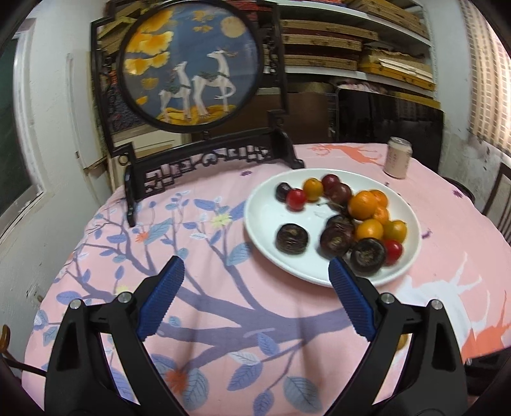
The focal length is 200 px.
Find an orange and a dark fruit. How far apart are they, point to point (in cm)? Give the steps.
Orange: pixel (362, 205), depth ≈ 21.9 cm
Dark fruit: pixel (291, 240), depth ≈ 21.9 cm
Offset across the image ≈ 10.1 cm
Depth offset = 21.9 − 21.9 = 0.0 cm
Straight-line distance = √(offset across the image² + depth offset²) = √(10.1² + 0.0²) = 10.1 cm
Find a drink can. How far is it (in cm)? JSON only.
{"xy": [398, 148], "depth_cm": 35.2}
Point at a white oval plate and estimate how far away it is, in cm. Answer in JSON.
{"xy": [267, 214], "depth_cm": 28.7}
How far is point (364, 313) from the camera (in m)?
0.062
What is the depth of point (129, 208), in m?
0.312
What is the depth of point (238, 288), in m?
0.198
